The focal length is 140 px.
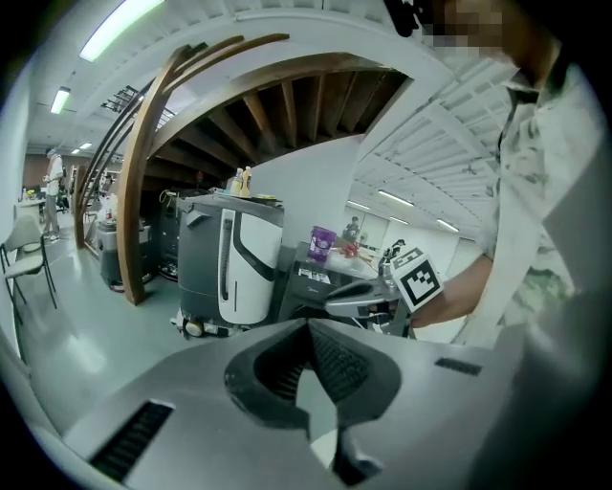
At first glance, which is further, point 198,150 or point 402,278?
point 198,150

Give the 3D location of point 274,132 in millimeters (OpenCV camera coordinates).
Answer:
(-376, -1410, 1472)

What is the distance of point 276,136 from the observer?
1566 millimetres

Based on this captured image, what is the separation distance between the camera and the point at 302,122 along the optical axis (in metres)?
1.390

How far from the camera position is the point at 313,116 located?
3.982 feet

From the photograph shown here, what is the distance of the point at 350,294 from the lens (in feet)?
0.922

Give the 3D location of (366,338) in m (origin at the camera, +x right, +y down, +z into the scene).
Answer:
(0.036, 0.054, 0.073)

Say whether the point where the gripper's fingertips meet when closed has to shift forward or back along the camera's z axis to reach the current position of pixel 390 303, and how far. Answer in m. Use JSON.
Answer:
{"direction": "forward", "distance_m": 0.102}

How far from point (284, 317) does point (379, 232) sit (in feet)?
20.031

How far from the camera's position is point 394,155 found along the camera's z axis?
225.9cm

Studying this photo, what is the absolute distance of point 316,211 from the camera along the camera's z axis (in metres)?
2.107

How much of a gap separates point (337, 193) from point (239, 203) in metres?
1.658

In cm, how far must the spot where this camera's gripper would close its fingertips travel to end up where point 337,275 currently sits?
65.1

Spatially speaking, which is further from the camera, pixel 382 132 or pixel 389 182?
pixel 389 182

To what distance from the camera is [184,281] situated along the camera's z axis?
778mm

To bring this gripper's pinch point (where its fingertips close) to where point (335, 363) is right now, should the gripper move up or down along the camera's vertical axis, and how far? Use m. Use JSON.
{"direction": "down", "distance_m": 0.018}

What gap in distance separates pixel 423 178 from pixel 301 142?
2792 millimetres

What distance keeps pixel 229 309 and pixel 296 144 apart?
2144 mm

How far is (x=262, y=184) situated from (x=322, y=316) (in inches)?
75.59

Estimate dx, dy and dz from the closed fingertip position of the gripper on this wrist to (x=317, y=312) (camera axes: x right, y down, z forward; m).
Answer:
(0.060, 0.304, 0.637)

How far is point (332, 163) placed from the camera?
1.973 m

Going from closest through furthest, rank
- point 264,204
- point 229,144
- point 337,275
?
point 337,275, point 264,204, point 229,144

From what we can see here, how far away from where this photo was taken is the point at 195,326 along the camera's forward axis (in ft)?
2.864

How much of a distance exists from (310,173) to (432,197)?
11.945 feet

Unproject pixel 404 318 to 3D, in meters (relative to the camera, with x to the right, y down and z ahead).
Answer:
(0.164, 0.118, 0.198)

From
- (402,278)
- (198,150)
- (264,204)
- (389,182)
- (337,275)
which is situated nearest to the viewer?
(402,278)
